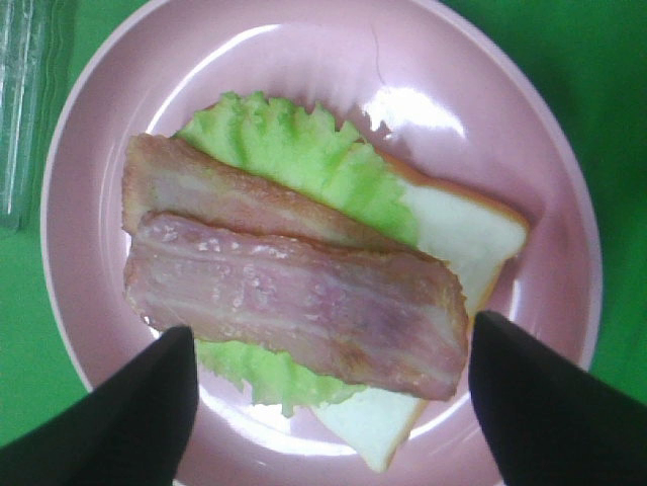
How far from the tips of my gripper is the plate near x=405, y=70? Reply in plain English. Around 4.5 in to the plate.
